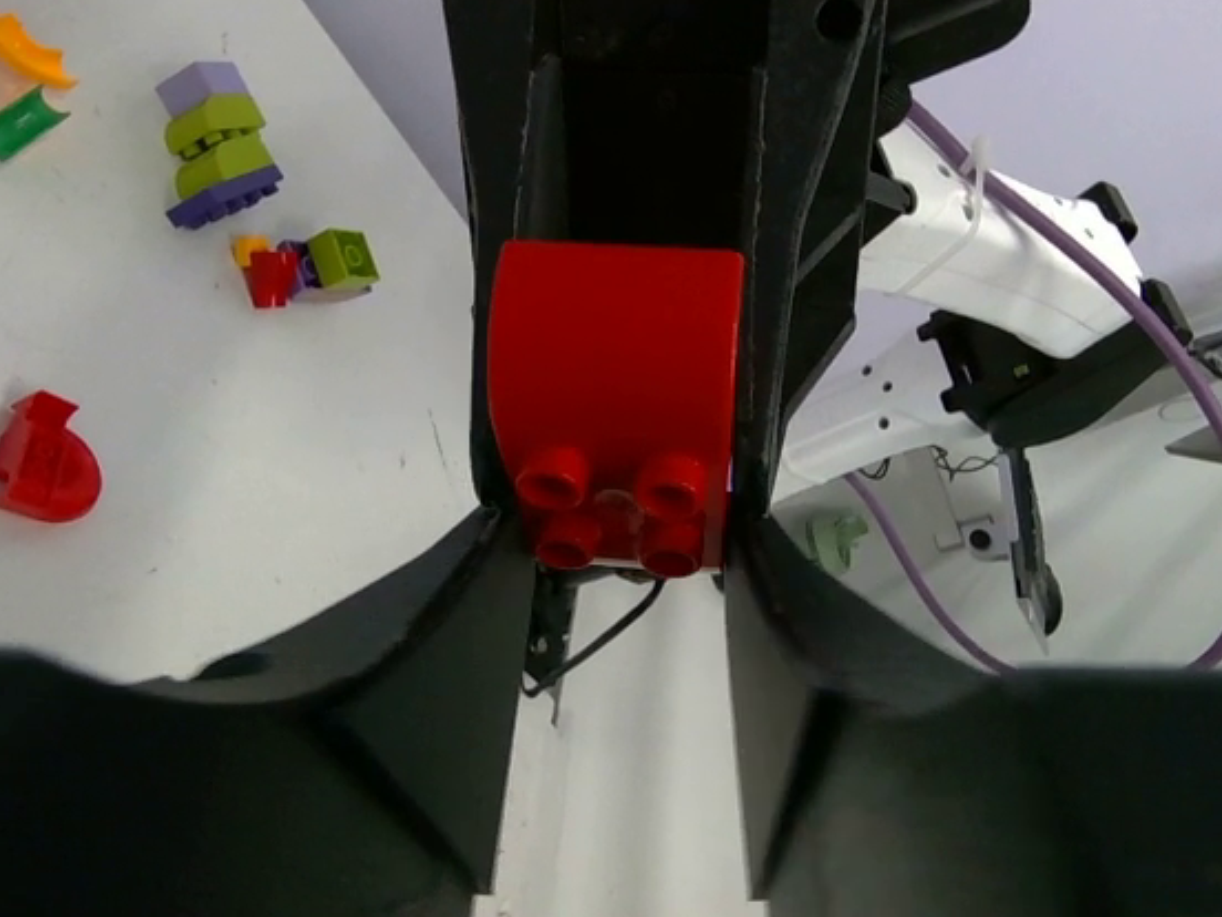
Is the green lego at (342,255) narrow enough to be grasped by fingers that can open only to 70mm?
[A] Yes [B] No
[A] Yes
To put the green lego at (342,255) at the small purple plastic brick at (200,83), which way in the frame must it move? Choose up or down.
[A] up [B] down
[A] up
